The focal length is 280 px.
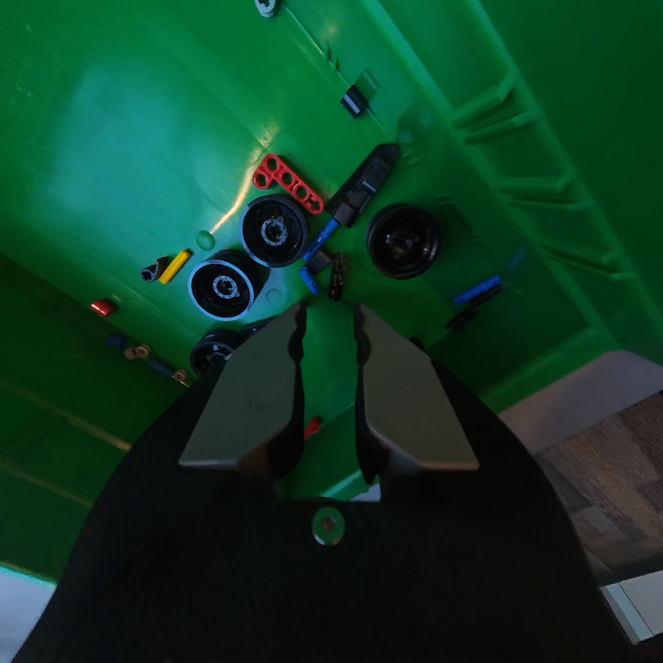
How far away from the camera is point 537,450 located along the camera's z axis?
0.667ft

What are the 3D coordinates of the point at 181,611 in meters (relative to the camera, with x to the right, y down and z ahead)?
(-0.022, 0.041, 0.041)

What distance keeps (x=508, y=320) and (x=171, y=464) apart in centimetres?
14.5

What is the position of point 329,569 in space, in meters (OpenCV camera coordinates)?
(0.000, 0.038, 0.045)

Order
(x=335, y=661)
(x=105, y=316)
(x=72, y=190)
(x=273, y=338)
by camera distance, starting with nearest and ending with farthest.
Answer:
(x=335, y=661)
(x=273, y=338)
(x=72, y=190)
(x=105, y=316)

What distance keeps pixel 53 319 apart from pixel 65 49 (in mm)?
120

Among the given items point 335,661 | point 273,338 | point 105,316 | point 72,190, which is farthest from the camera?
point 105,316

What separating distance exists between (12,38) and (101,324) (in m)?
0.123

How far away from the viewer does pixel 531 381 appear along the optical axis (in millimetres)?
117

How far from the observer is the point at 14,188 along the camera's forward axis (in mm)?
131

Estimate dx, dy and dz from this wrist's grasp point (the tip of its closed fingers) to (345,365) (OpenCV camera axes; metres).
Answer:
(0.009, 0.036, 0.023)

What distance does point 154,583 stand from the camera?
0.043 metres

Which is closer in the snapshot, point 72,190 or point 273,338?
point 273,338

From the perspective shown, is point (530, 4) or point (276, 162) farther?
point (276, 162)

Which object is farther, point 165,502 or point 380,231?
point 380,231

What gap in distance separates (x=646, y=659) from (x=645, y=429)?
1.277m

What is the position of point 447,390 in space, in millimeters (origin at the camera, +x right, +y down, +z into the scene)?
(34, 18, 83)

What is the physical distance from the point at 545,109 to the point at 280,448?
9.1 centimetres

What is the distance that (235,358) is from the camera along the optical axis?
3.72 inches

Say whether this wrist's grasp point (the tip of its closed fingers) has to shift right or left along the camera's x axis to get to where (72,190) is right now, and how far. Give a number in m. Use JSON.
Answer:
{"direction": "left", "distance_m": 0.122}

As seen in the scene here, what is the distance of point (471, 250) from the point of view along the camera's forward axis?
0.139 m

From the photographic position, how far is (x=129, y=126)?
0.119 meters

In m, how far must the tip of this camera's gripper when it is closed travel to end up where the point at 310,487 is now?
0.113

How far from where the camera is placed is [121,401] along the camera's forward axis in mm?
153

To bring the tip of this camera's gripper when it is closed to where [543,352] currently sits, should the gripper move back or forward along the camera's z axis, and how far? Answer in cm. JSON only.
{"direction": "back", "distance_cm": 3.9}

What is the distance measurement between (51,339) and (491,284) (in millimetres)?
230

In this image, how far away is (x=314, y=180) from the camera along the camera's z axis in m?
0.127
